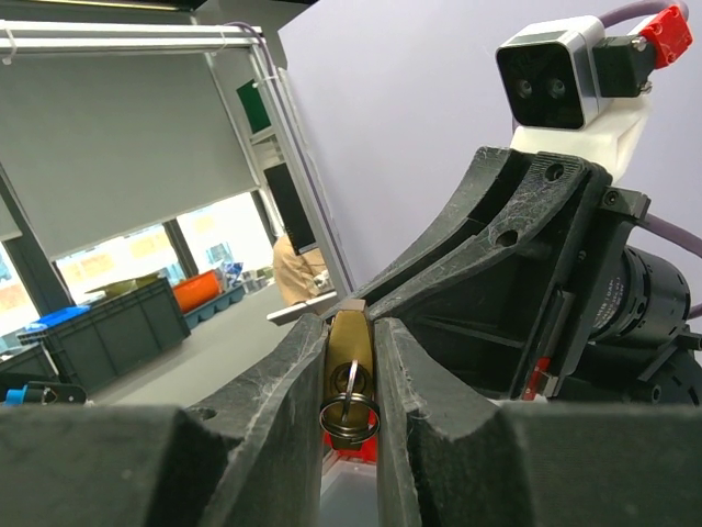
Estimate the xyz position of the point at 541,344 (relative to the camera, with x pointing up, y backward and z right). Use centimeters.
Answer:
(-3.2, -18.4, 7.5)

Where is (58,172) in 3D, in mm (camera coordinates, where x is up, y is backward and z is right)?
(441, -2310, -1422)

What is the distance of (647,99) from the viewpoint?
0.642 feet

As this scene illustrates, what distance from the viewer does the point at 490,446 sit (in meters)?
0.034

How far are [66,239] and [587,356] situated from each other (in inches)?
100.10

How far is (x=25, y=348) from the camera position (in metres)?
1.889

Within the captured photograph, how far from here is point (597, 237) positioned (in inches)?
7.29

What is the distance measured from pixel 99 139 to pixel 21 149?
371 millimetres

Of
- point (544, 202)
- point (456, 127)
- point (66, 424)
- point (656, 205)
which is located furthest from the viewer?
point (456, 127)

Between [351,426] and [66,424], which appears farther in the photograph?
[351,426]

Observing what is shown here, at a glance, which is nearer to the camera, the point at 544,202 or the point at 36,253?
the point at 544,202

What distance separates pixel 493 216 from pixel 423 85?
0.534 metres

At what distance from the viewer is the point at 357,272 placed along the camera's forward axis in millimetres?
891

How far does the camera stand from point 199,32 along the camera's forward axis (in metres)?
0.708

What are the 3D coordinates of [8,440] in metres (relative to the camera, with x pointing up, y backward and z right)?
(-0.012, -0.032, -0.023)

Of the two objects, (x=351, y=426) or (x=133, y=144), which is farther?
(x=133, y=144)

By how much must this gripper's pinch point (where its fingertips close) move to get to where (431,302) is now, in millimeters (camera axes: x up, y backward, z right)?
(3, -30, 30)

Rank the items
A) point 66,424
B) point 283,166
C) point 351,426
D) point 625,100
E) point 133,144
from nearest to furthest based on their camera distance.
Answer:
point 66,424
point 351,426
point 625,100
point 283,166
point 133,144

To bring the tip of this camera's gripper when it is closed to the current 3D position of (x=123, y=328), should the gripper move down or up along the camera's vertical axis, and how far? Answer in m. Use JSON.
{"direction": "down", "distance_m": 0.276}

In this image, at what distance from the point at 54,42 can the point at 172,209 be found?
2.303m

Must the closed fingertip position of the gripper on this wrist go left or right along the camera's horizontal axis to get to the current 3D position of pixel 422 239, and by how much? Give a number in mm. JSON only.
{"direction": "right", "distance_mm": 30}

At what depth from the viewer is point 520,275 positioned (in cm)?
19.1

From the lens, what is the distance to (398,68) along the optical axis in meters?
0.692

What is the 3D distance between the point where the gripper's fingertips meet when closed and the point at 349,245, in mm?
726

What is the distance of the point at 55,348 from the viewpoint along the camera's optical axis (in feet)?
6.319

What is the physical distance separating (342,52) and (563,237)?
64.9cm

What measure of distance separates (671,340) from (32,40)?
0.678 meters
